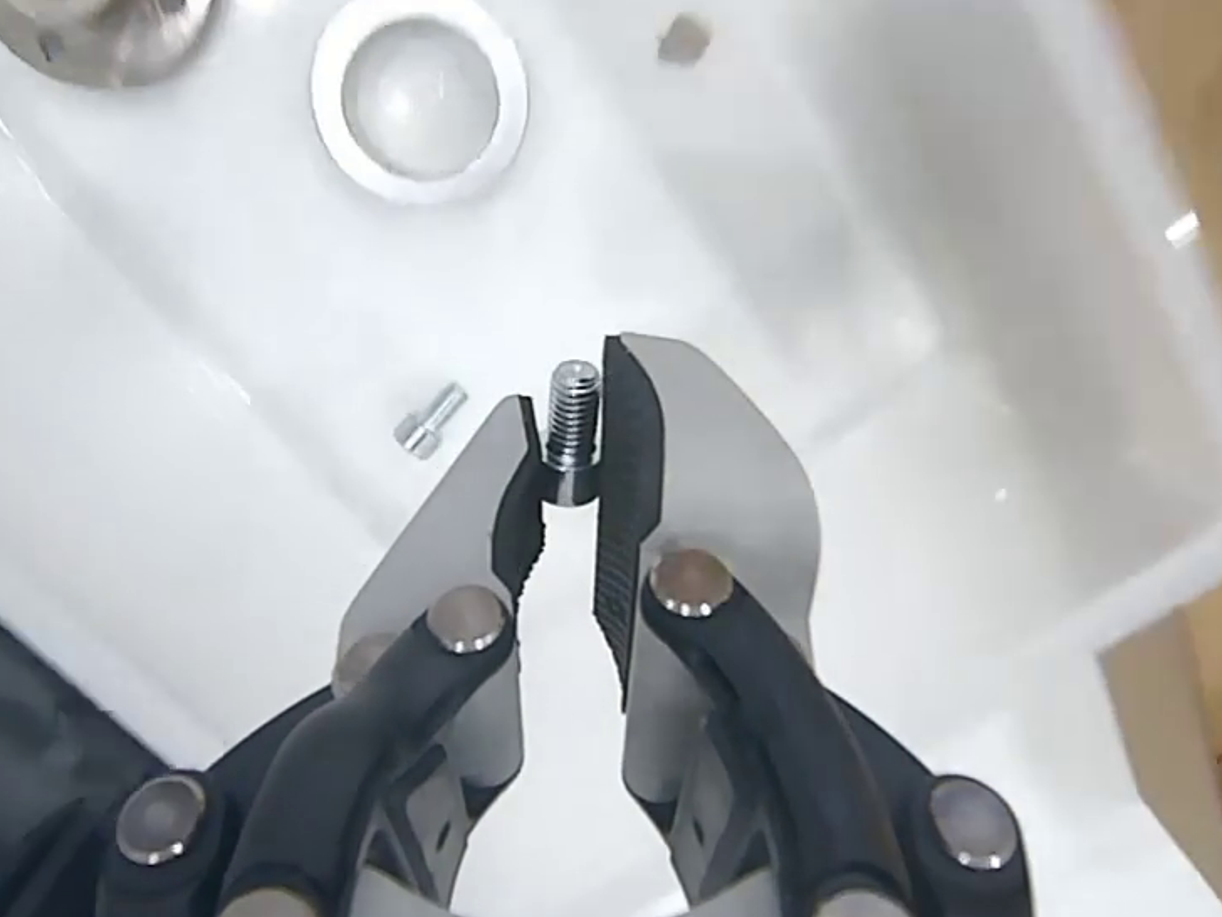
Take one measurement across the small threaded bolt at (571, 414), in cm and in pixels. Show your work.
Real span ≈ 2.0 cm
Endpoints: (564, 504), (576, 360)
Span in the image = √((576 - 564)² + (504 - 360)²) = 144 px
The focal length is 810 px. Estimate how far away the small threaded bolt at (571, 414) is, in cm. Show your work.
Depth = focal length · real span / span in the image = 810 · 2.0 / 144 = 11.2 cm
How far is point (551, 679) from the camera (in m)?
0.27
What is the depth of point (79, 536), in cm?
24.0
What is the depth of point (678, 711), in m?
0.09
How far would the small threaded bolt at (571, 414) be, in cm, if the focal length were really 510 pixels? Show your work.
Depth = focal length · real span / span in the image = 510 · 2.0 / 144 = 7.1 cm
